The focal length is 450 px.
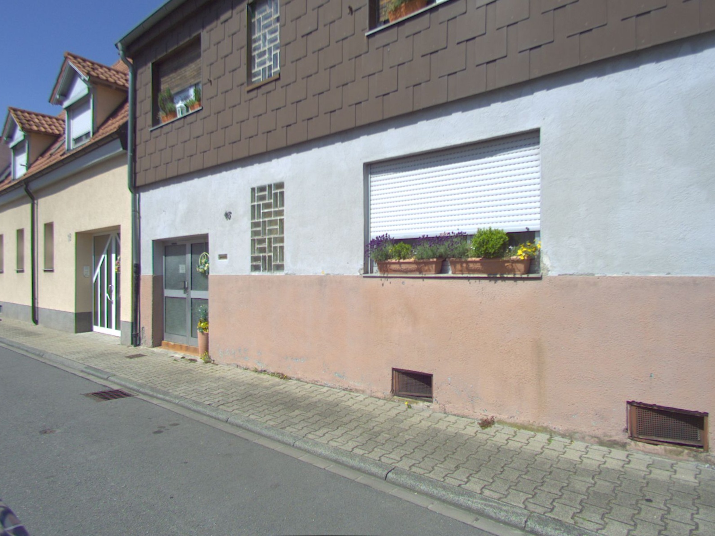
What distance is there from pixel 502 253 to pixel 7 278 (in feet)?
55.0

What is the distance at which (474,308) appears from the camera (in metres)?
4.43

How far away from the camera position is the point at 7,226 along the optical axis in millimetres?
14562

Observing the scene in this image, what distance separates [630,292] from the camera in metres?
3.67

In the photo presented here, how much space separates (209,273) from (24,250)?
1004 cm

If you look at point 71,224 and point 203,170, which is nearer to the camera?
point 203,170

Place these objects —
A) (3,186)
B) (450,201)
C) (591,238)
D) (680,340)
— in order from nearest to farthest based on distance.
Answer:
(680,340) < (591,238) < (450,201) < (3,186)

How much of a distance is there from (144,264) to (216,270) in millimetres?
2484

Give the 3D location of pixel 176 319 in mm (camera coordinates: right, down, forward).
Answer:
(-3667, 1006, 8811)

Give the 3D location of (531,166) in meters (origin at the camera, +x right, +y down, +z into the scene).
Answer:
(1.61, -0.92, 4.25)

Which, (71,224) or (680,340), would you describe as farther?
(71,224)

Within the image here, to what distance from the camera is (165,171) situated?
7937mm

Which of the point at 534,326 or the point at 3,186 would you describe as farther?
the point at 3,186

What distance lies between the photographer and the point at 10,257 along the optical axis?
46.8 feet

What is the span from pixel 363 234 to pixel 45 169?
34.0 feet

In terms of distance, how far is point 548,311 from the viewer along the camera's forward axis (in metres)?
4.02

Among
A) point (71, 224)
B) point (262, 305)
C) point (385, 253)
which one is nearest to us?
point (385, 253)

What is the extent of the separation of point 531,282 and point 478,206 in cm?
92

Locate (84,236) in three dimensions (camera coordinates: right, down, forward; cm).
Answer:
(-694, -79, 1094)

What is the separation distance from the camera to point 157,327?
27.9 feet

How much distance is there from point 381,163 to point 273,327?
2.65 meters

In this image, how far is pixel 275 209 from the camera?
663cm

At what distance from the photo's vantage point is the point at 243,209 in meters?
6.67
